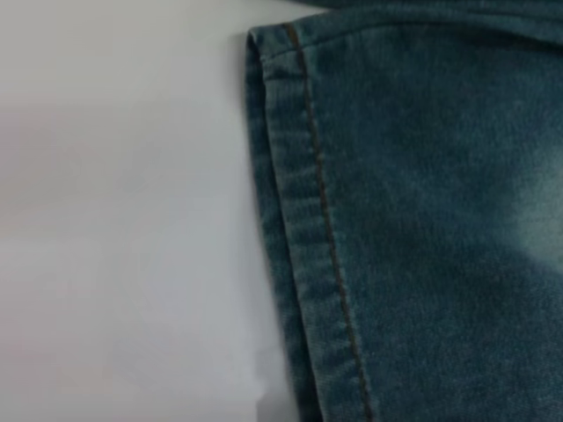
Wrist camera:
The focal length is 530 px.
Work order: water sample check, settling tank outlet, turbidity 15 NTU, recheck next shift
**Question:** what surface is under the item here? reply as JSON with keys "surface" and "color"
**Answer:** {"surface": "plain, smooth-looking surface", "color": "white/light grey"}

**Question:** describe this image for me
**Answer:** A close-up of a piece of blue denim with a stitched hem and a faded patch, lying on a plain pale surface.

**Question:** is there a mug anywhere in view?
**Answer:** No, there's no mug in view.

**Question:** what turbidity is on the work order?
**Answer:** The work order lists a turbidity of 15 NTU.

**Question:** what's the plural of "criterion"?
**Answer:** The plural of "criterion" is "criteria".

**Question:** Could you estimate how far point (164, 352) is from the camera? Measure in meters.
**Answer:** 0.183 metres

